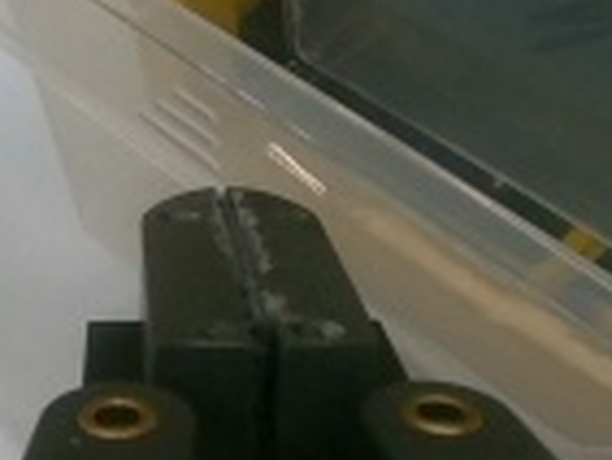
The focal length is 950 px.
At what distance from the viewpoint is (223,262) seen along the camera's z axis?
0.330 ft

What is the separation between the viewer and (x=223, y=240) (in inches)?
4.25

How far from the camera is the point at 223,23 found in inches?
7.82

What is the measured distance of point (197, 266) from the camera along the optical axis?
9.9cm

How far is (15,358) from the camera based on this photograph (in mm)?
203

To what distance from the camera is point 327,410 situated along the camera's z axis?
85 millimetres

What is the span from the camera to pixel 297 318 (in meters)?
0.087

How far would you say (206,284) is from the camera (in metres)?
0.095

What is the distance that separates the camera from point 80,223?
0.740 ft
